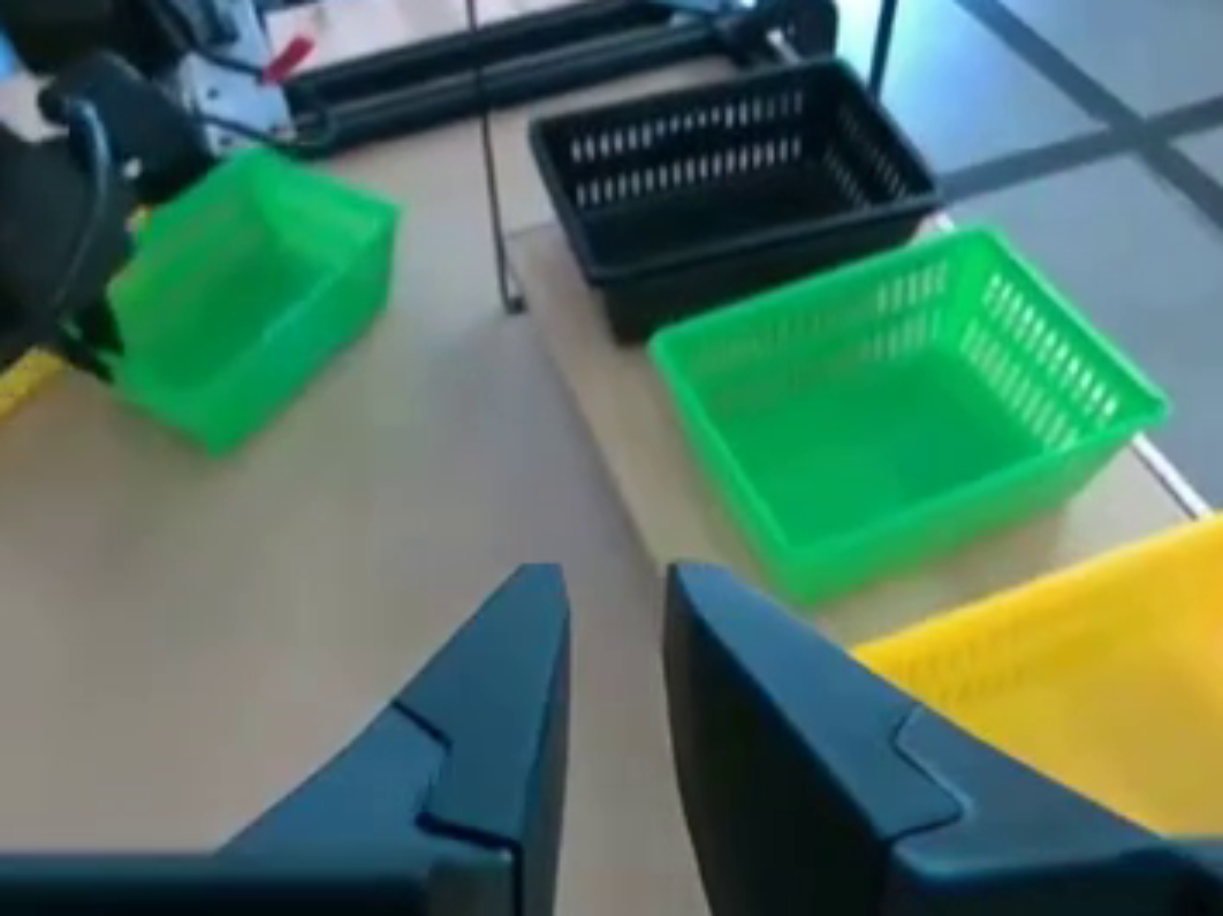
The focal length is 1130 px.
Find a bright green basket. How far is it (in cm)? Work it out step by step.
Location: (250, 288)
Endpoints: (131, 400), (343, 188)
Size in the image = √((343 − 131)² + (400 − 188)²) = 300 px
True size ≈ 14.8 cm
Distance = focal length × true size ÷ size in the image = 1130 × 14.8 ÷ 300 = 55.7 cm
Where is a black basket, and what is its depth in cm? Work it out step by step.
Location: (741, 181)
Endpoints: (571, 237), (888, 119)
Size in the image = √((888 − 571)² + (237 − 119)²) = 338 px
True size ≈ 15.2 cm
Distance = focal length × true size ÷ size in the image = 1130 × 15.2 ÷ 338 = 50.8 cm
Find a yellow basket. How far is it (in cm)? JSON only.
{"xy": [1186, 675], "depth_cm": 36.9}
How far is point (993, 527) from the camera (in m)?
0.408
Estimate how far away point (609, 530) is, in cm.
49.6
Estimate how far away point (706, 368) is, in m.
0.438
